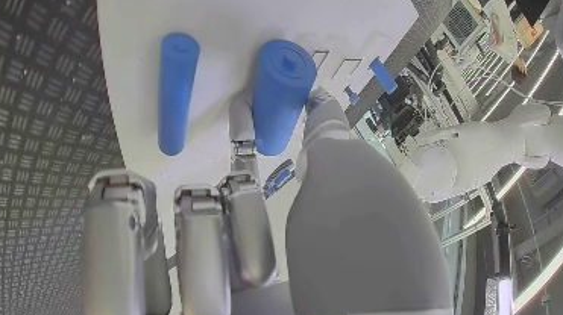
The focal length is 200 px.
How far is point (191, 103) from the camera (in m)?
0.104
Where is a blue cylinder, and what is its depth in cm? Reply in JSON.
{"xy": [178, 53], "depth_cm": 6.2}
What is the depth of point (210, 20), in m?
0.074
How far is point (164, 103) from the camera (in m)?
0.073
